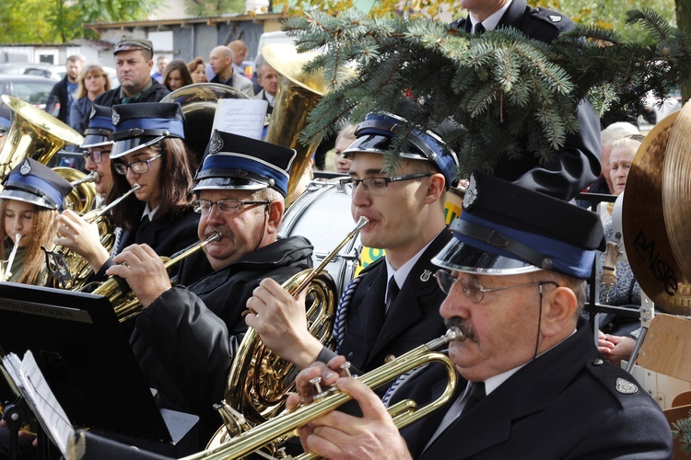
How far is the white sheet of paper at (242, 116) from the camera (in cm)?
538.3
